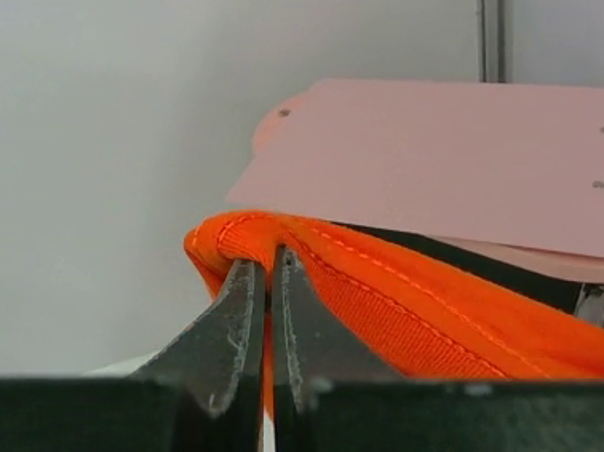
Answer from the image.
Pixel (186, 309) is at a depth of 88.6 centimeters.
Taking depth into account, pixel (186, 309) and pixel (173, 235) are 13.3 centimeters apart.
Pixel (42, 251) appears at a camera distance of 76.6 centimeters.
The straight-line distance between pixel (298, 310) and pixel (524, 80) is 68.4 centimeters.
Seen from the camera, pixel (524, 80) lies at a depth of 71.2 centimeters.
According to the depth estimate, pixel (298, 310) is 10.4 centimeters from the camera.
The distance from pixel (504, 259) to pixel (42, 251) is 56.4 centimeters.
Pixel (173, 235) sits 80.3 centimeters from the camera.
